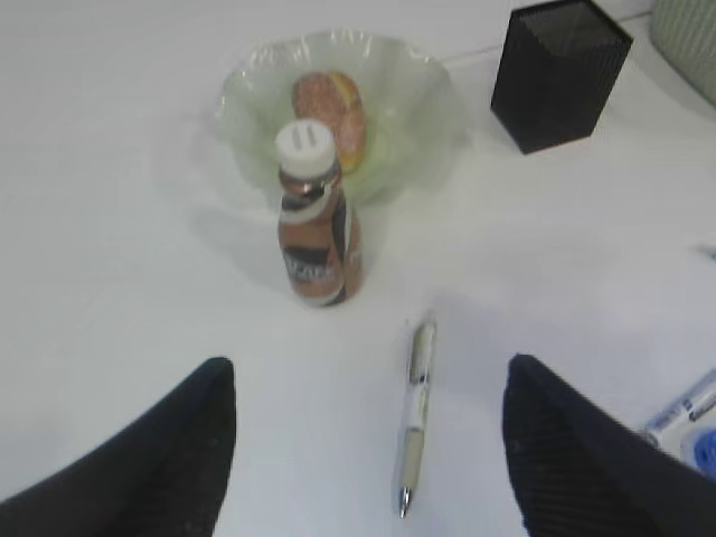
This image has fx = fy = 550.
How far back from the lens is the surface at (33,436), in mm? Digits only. 378
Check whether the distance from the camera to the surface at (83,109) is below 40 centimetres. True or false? false
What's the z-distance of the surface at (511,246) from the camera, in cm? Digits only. 45.6
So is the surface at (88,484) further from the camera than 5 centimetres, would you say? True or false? true
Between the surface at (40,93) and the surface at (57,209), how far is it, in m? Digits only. 0.167
